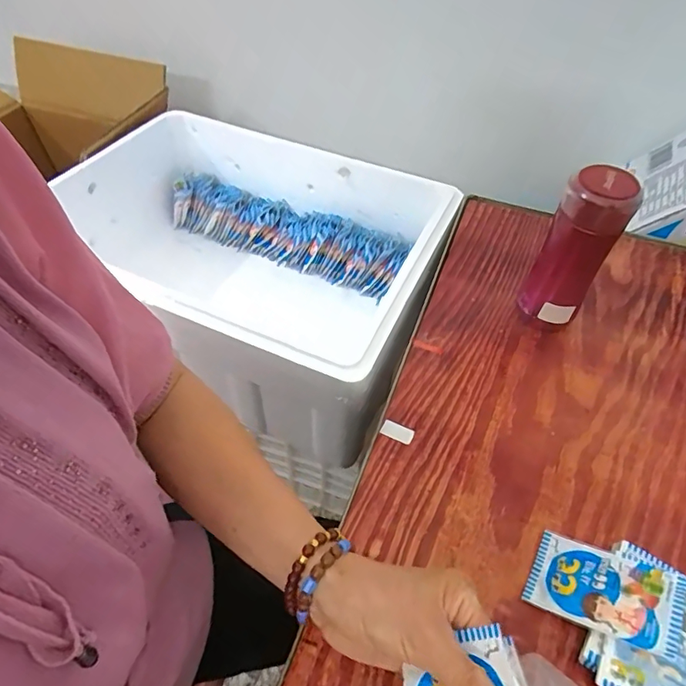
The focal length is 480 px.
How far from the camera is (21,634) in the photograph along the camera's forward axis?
0.672ft

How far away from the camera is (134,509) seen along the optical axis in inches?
10.67

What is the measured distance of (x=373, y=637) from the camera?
0.893ft

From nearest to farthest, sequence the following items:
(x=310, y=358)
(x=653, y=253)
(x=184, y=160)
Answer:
(x=310, y=358), (x=653, y=253), (x=184, y=160)

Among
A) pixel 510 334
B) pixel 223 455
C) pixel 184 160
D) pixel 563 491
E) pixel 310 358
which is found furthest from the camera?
pixel 184 160

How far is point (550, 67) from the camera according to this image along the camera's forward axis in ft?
2.433

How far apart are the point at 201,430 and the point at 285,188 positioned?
62.9 cm

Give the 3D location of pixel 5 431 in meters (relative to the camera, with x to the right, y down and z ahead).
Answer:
(-0.140, 0.037, 0.198)

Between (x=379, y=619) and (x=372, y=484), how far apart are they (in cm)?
18.0

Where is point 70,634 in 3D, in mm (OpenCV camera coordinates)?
(-131, 140, 229)

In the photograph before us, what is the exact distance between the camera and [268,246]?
91.6 centimetres

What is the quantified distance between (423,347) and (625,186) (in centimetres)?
25.4

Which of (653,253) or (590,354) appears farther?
(653,253)

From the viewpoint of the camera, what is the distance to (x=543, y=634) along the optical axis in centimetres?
37.9

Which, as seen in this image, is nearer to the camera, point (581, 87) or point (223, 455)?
point (223, 455)

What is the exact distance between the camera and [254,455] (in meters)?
0.361

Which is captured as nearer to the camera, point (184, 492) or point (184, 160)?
point (184, 492)

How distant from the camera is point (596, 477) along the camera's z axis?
0.458 m

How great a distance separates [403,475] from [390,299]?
443 millimetres

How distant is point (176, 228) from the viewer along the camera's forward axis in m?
0.948

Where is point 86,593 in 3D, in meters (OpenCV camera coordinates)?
(-0.132, 0.129, 0.246)

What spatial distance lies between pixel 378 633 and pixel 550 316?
0.406m

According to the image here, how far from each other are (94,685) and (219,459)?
0.141 m
